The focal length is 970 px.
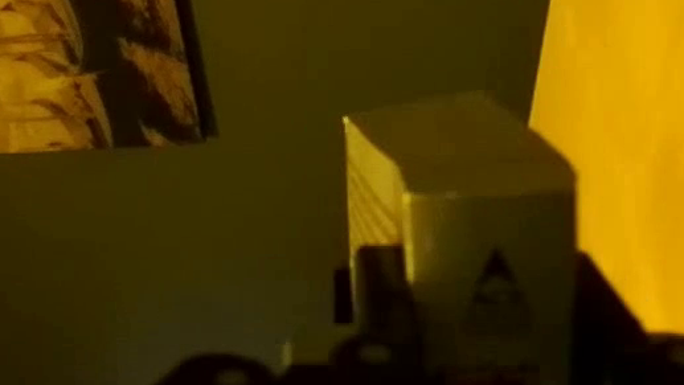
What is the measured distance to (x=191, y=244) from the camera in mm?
2512

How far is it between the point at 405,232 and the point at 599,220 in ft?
0.865

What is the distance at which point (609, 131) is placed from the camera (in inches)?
14.73

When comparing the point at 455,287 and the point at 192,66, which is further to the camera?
the point at 192,66

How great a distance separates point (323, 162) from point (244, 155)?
0.623 ft

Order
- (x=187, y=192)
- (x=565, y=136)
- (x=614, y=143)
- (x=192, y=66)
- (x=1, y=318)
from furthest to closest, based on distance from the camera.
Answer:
(x=1, y=318) > (x=187, y=192) > (x=192, y=66) > (x=565, y=136) > (x=614, y=143)

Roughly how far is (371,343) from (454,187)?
34mm

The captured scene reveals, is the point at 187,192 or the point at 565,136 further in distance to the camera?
the point at 187,192

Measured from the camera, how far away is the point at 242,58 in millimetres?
2111

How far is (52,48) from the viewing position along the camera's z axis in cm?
202.4

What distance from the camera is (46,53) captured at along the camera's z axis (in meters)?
2.034

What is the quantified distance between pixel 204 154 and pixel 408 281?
85.55 inches

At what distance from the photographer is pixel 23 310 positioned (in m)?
2.687

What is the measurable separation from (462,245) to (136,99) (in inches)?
80.74

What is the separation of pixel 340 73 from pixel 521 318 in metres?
2.010

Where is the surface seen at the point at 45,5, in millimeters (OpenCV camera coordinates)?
(-602, -379, 1950)

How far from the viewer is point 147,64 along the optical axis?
207.4 cm

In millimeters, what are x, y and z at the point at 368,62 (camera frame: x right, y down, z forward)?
(56, -282, 2123)

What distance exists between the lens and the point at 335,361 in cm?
12.6

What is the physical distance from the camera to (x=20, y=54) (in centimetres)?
203.0

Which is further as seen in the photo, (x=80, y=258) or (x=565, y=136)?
(x=80, y=258)

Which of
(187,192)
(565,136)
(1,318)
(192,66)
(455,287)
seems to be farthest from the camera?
(1,318)

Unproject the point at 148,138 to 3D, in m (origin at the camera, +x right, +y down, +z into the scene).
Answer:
(-0.445, -0.125, 2.216)
